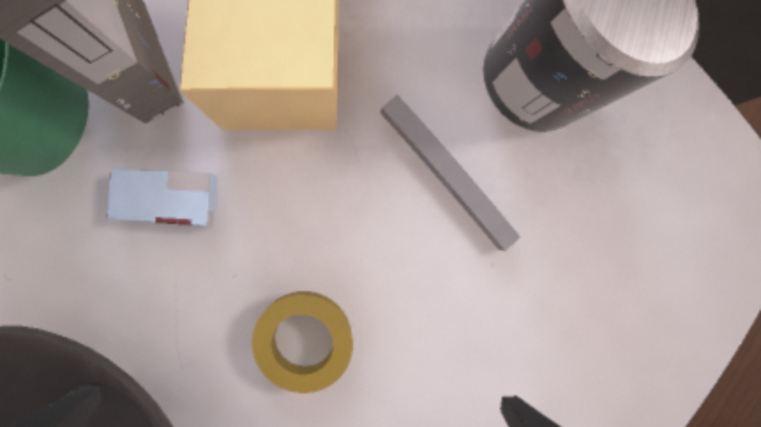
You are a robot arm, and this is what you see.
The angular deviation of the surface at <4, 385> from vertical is 32°.
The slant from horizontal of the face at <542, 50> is 90°.
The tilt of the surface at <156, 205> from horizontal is 0°.
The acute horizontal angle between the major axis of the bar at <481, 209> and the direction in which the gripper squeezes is 48°.
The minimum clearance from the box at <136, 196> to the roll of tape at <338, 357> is 53 mm.
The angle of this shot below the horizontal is 85°.
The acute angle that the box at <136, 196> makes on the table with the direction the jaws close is 3°.
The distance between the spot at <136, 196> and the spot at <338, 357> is 136 mm.
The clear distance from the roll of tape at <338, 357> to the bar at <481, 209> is 87 mm.
